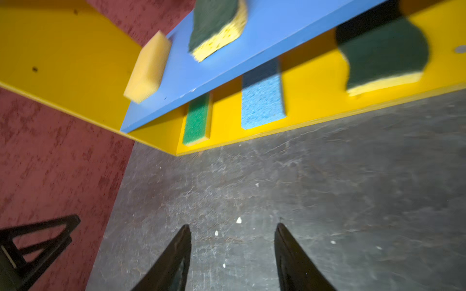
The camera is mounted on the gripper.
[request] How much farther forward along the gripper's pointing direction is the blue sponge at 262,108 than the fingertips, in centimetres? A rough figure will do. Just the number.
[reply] 21
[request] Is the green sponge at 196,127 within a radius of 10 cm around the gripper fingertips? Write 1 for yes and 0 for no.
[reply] 0
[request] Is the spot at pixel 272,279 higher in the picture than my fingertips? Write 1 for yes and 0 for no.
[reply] 0
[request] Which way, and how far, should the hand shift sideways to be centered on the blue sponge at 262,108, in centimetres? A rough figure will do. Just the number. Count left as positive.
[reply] -5
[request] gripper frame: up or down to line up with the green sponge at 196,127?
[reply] down
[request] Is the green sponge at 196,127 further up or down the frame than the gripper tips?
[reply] up
